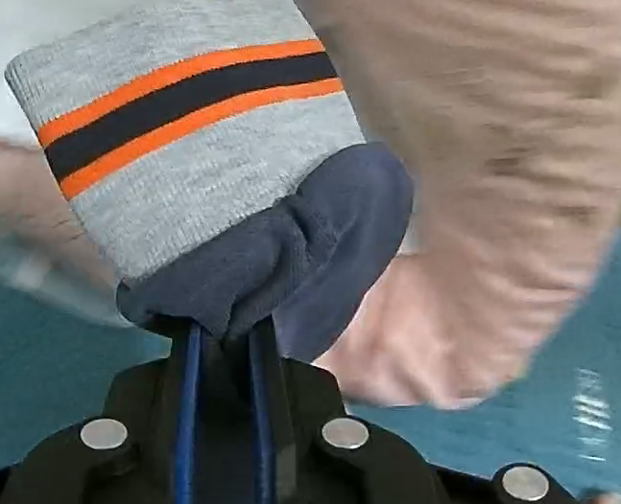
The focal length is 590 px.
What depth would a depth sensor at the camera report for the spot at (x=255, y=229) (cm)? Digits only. 12.0
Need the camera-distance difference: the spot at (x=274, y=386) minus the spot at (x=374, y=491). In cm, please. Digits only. 2.3
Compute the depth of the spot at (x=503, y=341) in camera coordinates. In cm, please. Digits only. 33.8
